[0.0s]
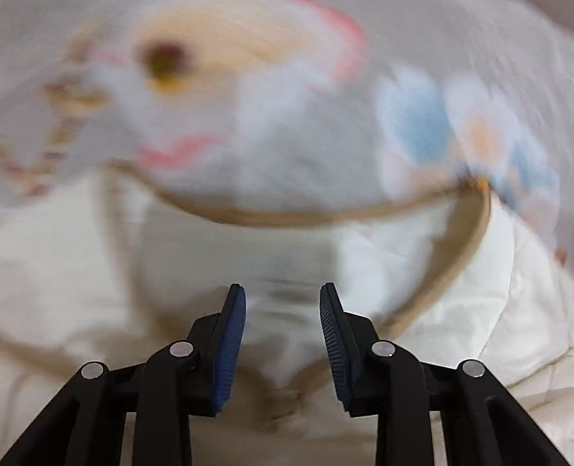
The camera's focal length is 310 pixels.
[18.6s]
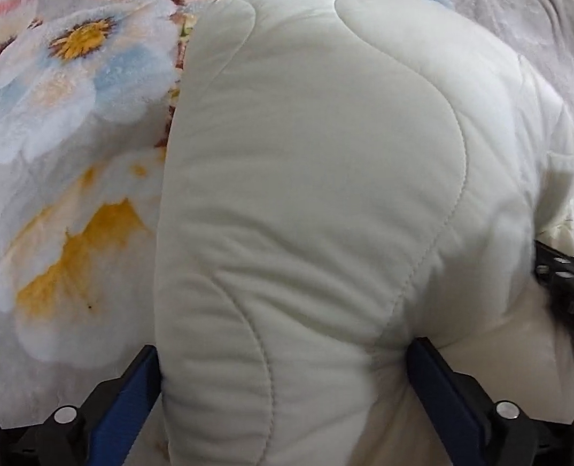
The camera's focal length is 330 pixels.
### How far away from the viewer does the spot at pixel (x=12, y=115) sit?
7.9 inches.

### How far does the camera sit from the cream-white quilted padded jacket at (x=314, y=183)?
3.9 inches.

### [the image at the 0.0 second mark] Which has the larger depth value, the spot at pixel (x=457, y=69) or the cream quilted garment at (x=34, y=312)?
The spot at pixel (x=457, y=69).

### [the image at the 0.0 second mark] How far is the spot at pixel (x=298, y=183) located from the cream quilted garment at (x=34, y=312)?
6.8 inches.

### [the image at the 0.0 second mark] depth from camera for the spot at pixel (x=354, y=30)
7.5 inches.

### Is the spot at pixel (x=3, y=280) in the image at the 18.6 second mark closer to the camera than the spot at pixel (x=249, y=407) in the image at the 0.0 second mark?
No.

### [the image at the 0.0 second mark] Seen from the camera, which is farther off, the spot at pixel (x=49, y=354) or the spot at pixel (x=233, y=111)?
The spot at pixel (x=233, y=111).

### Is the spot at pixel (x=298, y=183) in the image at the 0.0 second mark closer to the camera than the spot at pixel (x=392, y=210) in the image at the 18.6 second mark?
No.

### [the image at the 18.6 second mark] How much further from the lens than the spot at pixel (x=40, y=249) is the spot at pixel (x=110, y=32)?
2.6 inches.

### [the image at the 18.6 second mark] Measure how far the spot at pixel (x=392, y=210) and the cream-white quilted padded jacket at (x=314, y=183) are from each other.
1.0 inches.

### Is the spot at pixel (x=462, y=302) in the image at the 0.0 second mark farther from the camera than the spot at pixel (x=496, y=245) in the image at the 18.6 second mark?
Yes.

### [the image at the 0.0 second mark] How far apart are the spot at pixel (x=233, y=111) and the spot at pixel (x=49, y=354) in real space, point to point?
7.1 inches.

